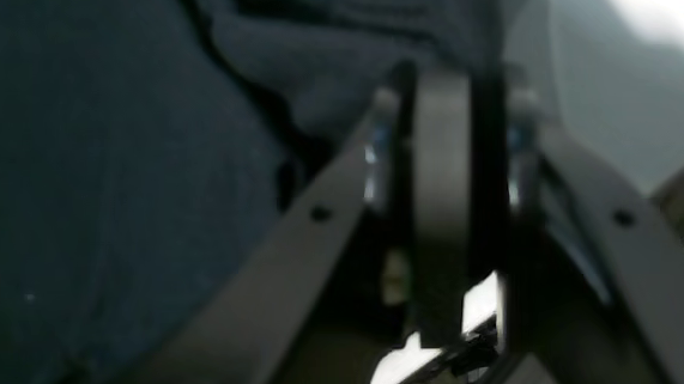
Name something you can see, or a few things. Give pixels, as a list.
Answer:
- T-shirt (2,98)

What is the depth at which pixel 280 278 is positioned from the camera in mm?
76

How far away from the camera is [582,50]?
139mm

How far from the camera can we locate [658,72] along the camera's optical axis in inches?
5.09

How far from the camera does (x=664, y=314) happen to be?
0.062m

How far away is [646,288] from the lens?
0.216 ft

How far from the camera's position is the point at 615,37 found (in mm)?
134

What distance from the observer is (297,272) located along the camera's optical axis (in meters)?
0.076

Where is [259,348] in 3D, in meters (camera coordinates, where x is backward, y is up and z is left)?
(-0.065, -0.015, 0.007)

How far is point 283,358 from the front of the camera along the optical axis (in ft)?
0.211

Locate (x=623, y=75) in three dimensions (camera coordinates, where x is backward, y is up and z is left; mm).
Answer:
(-135, 26, -62)
